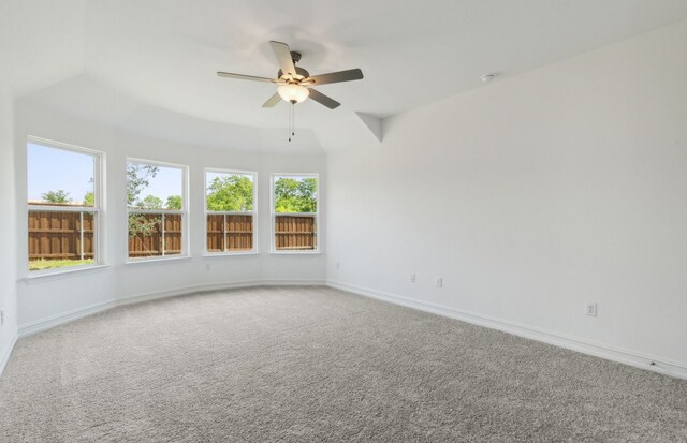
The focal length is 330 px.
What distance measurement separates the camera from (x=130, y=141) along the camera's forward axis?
4754mm

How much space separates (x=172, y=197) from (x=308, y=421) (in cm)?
450

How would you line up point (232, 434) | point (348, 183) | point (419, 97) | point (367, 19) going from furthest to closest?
point (348, 183)
point (419, 97)
point (367, 19)
point (232, 434)

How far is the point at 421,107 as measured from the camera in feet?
14.7

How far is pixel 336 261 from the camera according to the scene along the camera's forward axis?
593 cm

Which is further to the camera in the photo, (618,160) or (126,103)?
(126,103)

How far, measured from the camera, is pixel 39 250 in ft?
12.2

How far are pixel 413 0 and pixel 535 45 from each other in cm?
133

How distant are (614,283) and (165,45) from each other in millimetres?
4457

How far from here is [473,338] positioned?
3.39m

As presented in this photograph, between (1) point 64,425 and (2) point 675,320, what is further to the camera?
(2) point 675,320

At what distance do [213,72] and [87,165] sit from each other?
7.49 feet

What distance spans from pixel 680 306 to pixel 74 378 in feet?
15.4

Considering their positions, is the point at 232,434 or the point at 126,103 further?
the point at 126,103

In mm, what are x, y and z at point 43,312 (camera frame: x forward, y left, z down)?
(3643, 3306, 1005)

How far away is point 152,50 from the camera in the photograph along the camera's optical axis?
2998 millimetres

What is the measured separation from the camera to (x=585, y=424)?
1.97m

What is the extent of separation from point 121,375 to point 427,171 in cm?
390

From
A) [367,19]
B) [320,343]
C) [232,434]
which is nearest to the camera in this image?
[232,434]

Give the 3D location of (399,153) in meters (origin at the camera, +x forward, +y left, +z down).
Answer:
(4.80, -0.82, -0.98)

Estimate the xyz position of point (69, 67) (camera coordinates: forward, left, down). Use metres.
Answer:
(3.23, 2.68, -1.51)

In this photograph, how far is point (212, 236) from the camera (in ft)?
18.9

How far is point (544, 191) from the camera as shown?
3342mm
